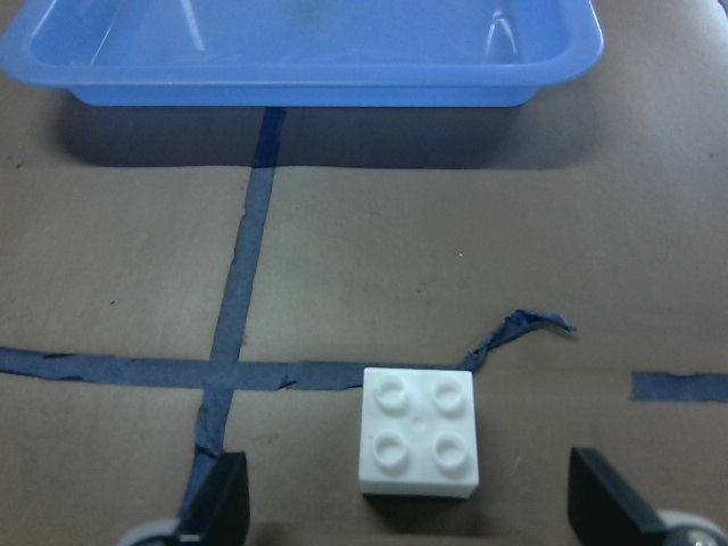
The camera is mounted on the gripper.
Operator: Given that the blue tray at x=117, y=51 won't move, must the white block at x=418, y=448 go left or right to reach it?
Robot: left
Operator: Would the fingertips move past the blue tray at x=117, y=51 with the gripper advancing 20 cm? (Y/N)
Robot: Y
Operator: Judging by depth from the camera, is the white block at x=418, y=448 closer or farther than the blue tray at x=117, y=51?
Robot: closer
